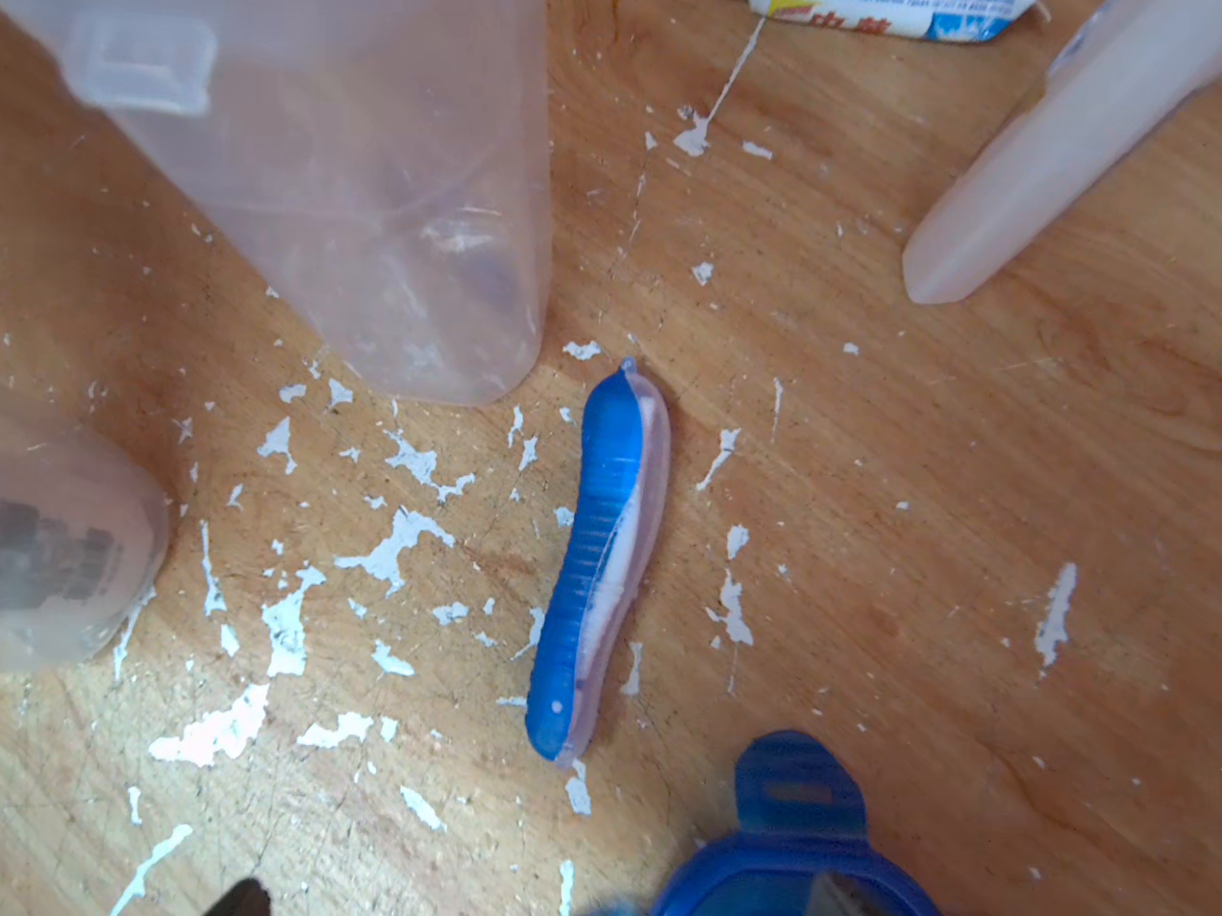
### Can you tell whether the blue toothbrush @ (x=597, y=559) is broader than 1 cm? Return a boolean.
true

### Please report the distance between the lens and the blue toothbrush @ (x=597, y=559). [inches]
I'd say 7.0 in.

